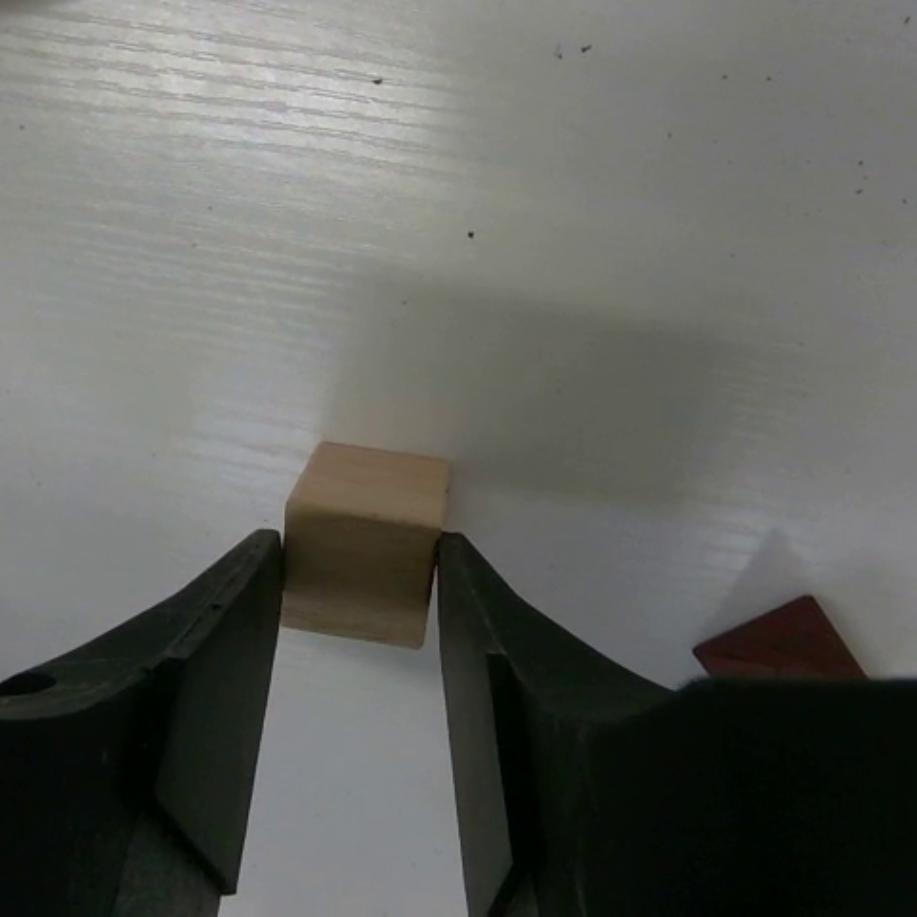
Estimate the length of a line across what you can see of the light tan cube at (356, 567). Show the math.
Actual size ≈ 4.0 cm
Endpoints: (346, 638), (375, 449)
Size in pixels = sqrt((375 - 346)^2 + (638 - 449)^2) = 191 px
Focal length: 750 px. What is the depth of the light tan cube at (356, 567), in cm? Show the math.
Depth = focal length * actual size / size in pixels = 750 * 4.0 / 191 = 15.7 cm
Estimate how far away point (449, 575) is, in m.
0.12
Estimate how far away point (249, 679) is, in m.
0.12
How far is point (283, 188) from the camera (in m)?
0.15
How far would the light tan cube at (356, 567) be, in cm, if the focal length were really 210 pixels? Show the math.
Depth = focal length * actual size / size in pixels = 210 * 4.0 / 191 = 4.4 cm
